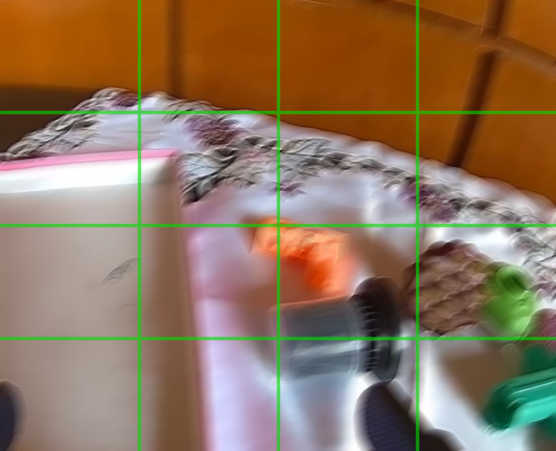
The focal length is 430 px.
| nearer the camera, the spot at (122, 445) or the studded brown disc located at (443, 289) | spot at (122, 445) |
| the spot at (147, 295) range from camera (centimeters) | 25 |
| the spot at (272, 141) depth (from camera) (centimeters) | 44 |
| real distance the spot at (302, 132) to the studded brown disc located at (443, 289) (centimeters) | 27 |
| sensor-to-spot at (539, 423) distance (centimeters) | 22 |
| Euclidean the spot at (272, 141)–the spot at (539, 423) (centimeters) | 35 |
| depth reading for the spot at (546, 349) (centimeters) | 24 |
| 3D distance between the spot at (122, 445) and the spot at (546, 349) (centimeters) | 27 |
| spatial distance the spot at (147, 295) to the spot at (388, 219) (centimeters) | 21 |
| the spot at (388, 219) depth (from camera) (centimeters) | 36 |
